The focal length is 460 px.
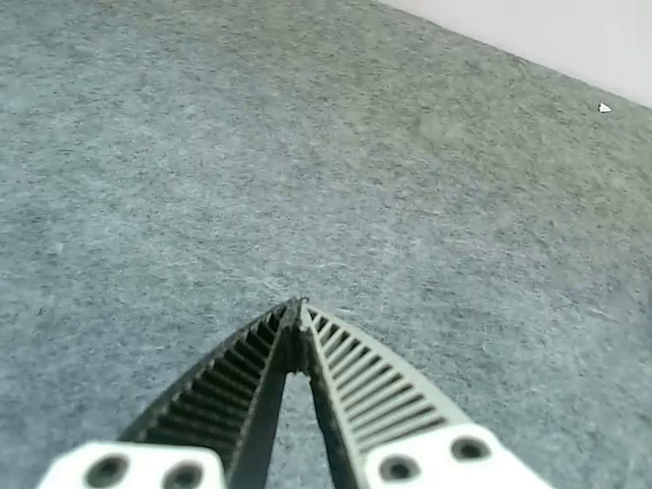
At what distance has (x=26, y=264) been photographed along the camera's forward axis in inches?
7.56

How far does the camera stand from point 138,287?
0.19 m

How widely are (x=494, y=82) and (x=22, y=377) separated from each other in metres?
0.35

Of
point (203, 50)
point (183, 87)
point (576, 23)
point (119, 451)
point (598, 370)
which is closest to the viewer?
point (119, 451)

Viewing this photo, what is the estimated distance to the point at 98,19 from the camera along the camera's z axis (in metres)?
0.31

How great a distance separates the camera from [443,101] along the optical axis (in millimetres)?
324

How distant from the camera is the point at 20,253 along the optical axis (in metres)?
0.20

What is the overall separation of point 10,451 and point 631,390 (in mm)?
247

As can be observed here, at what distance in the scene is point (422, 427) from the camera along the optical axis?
0.08m

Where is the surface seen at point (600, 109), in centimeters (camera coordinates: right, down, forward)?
(21.2, -10.4, 35.6)

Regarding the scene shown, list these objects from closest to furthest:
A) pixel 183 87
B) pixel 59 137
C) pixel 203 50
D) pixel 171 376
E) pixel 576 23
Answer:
1. pixel 171 376
2. pixel 59 137
3. pixel 183 87
4. pixel 203 50
5. pixel 576 23

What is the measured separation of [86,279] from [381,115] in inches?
7.87

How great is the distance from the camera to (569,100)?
0.36m

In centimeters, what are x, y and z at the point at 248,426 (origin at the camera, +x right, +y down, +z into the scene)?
(-1.5, 3.4, 8.7)

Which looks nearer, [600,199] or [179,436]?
[179,436]

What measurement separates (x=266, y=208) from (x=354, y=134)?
0.08 m

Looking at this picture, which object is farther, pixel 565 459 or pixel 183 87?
pixel 183 87

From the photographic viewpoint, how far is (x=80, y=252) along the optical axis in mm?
200

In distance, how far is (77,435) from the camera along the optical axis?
0.16 meters

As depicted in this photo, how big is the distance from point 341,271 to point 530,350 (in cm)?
9.2

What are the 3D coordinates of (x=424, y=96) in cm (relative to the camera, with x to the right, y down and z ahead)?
(6.8, -10.3, 32.3)

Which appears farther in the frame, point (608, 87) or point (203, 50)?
point (608, 87)

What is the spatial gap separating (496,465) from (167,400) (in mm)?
60
